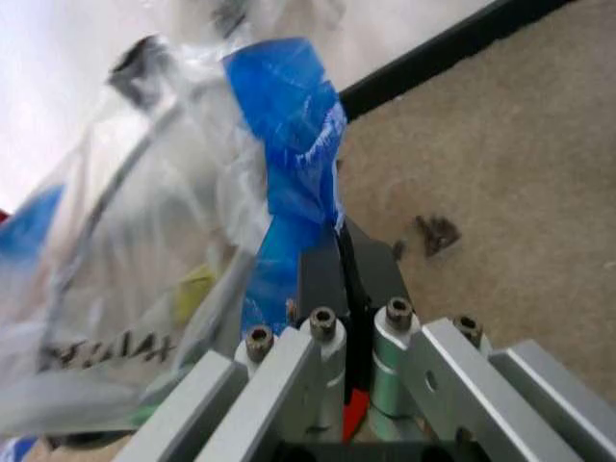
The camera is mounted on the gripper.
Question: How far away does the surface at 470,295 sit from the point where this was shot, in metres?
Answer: 0.351

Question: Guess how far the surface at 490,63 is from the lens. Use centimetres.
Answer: 46.1

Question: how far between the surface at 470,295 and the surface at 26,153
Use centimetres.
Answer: 82.3

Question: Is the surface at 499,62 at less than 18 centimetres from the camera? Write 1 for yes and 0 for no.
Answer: 0

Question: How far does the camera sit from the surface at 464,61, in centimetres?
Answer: 48.5

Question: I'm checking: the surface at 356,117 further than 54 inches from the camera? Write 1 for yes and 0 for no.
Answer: 0

